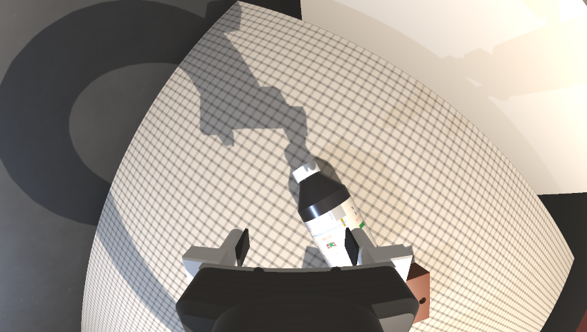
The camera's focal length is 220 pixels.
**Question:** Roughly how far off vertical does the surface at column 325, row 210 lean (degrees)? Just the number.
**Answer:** 85

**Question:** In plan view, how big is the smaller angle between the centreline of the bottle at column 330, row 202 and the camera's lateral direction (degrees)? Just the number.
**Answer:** 61

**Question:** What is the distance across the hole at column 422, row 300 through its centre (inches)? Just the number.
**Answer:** 0.4

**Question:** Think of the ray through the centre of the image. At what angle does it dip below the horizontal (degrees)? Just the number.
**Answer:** 82

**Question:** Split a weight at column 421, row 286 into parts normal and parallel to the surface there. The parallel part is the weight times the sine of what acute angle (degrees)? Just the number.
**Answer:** 0

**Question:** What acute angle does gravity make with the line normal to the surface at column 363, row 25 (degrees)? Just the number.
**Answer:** 90

